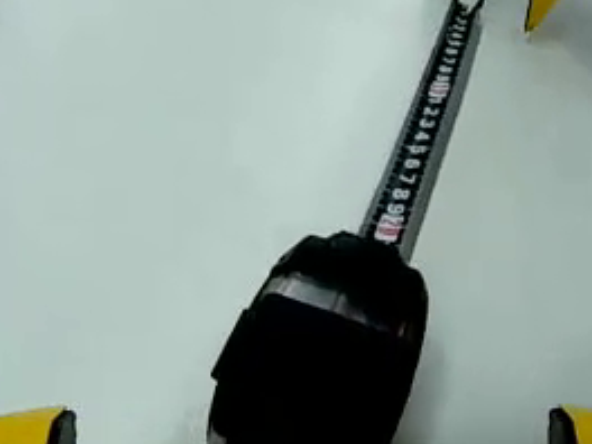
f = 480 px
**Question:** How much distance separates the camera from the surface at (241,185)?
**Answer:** 23.0 cm

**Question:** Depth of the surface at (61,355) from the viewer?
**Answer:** 17.9 cm

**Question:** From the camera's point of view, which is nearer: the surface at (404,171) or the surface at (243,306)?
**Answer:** the surface at (243,306)

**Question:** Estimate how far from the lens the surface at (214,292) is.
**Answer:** 19.9 cm

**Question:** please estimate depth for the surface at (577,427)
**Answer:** 8.7 cm

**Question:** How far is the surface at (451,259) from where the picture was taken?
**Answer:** 20.9 cm

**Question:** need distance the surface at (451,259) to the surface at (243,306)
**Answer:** 9.6 cm

